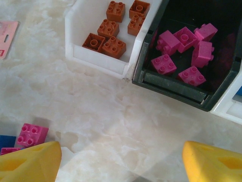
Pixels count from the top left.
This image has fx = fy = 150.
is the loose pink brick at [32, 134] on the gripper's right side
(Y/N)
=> N
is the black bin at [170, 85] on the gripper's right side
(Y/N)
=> Y
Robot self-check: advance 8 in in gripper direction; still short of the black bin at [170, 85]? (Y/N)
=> N
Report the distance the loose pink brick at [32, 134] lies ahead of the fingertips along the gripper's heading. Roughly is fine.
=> 0.10 m
